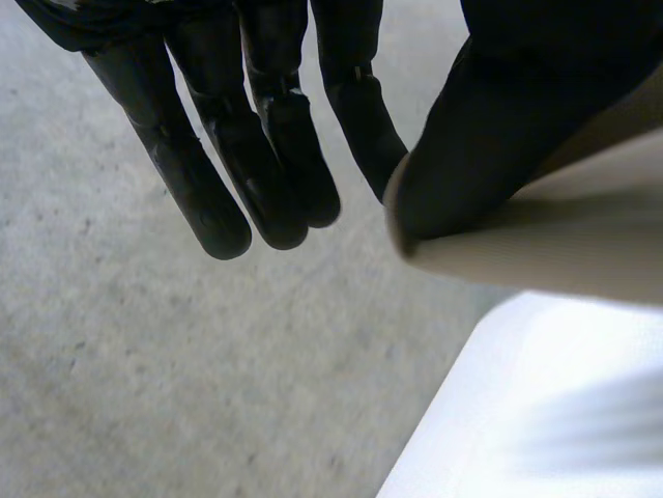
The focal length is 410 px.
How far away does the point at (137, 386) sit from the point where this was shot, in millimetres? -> 515 millimetres.
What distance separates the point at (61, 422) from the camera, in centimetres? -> 46.5 centimetres.
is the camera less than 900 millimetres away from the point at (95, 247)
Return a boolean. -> True
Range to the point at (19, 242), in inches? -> 21.2 inches.
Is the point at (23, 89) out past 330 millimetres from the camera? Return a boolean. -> True
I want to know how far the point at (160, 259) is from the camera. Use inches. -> 24.0 inches.
